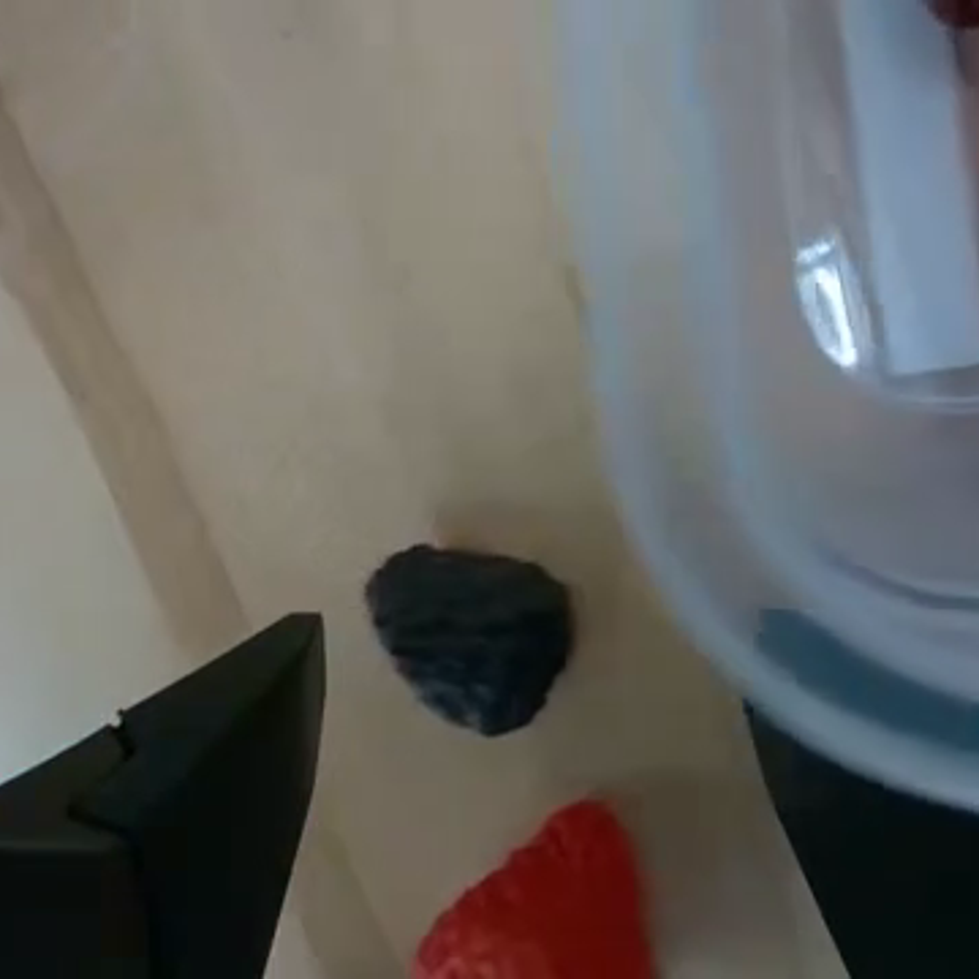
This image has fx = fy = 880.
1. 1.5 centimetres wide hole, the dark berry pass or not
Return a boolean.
false
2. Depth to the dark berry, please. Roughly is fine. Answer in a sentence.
The z-distance from the camera to the dark berry is 11 centimetres.
